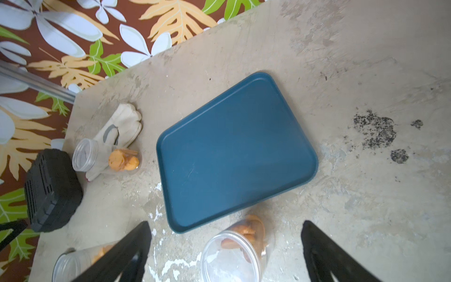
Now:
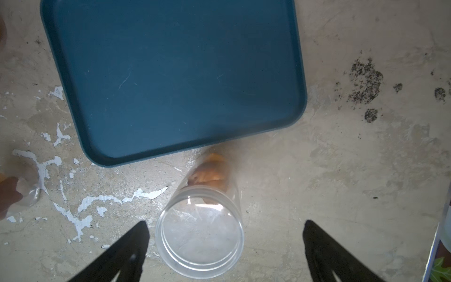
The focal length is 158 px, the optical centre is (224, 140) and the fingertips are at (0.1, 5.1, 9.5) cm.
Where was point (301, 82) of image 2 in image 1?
[308, 145]
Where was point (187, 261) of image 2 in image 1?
out of view
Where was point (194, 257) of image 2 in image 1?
out of view
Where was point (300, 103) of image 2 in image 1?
[313, 161]
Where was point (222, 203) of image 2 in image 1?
[240, 246]
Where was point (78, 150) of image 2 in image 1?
[165, 223]
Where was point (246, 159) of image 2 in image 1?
[280, 219]
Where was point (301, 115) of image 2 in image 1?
[316, 171]
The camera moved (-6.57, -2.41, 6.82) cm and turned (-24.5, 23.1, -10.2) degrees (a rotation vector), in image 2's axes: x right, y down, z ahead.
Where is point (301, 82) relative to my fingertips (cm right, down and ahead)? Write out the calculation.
Match in image 1: (308, 145)
Lens distortion: small
Without the rotation = (308, 145) rotated by (24.5, -23.1, 10.2) degrees = (244, 86)
Disparity in x = 244 - 301 = -57 px
Pixels from centre = 244 - 224 = 20 px
Depth = (focal length * move right - pixels from centre * move ahead) / disparity = (158 * (-6.57) - 20 * 6.82) / (-57) = (-1038.06 - 136.4) / (-57) = -1174.46 / (-57) = 20.6 cm
Right of the camera ≈ 10.1 cm
Down from the camera ≈ -7.0 cm
From the fingertips = (right, down, depth) - fingertips = (10.1, -7.0, 20.6) - (0.1, 5.1, 9.5) = (10.0, -12.1, 11.1) cm
Between the fingers? no
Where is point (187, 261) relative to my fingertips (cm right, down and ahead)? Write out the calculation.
Match in image 1: out of view, so can't triangulate
Depth by eye ≈ 12.1 cm
Right of the camera ≈ -2.8 cm
Down from the camera ≈ 8.7 cm
From the fingertips = (right, down, depth) - fingertips = (-2.8, 8.7, 12.1) - (0.1, 5.1, 9.5) = (-2.9, 3.6, 2.6) cm
Between the fingers? no
